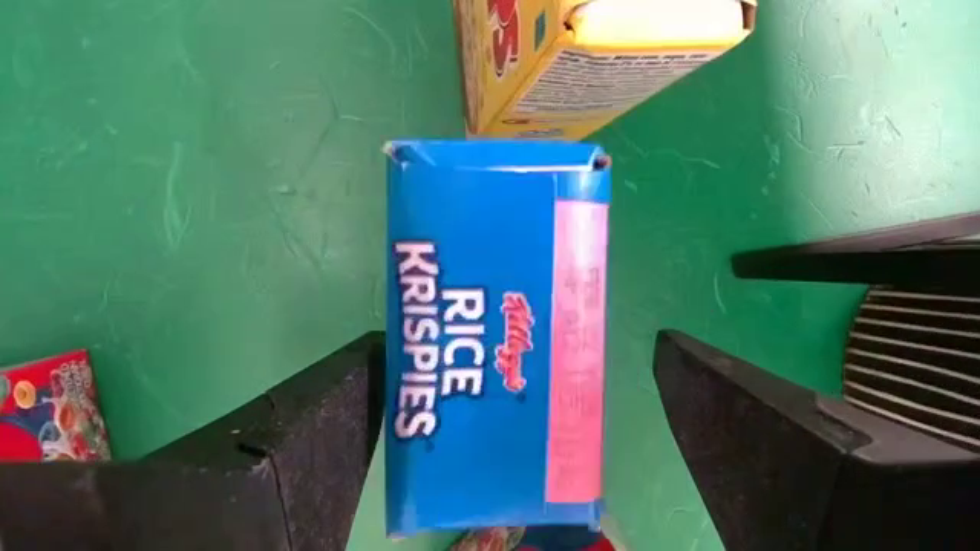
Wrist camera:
How far left or right should I steer the arm to line up with the yellow box at (x=590, y=55)?
0.010 metres to the right.
How far is it, along the gripper's heading, from the fingertips to the yellow box at (x=590, y=55)?
0.010 metres.
Check the distance from my fingertips to the blue box at (x=493, y=331).
0.023 metres.
up or down, tool frame, gripper line to the yellow box at (x=590, y=55), how far
0.061 metres up.
